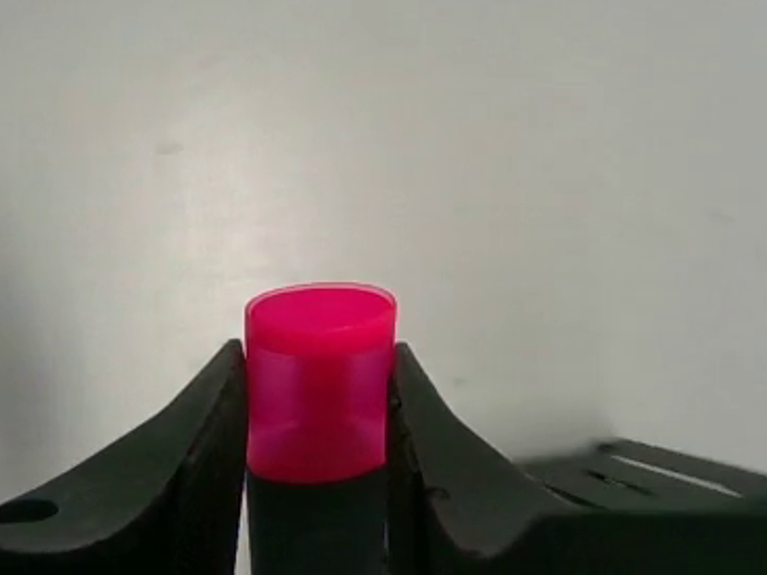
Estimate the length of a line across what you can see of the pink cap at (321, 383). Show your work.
Real size ≈ 3.5 cm
Edge pixels: (321, 285), (321, 481)
Size in pixels = 481 − 285 = 196 px
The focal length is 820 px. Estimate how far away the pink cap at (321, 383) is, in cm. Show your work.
Distance = focal length × real size / size in pixels = 820 × 3.5 / 196 = 14.6 cm
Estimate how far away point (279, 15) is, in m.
0.400
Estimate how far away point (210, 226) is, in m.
0.385
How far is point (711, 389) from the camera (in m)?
0.487
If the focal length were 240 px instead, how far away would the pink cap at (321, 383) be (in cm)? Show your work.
Distance = focal length × real size / size in pixels = 240 × 3.5 / 196 = 4.3 cm
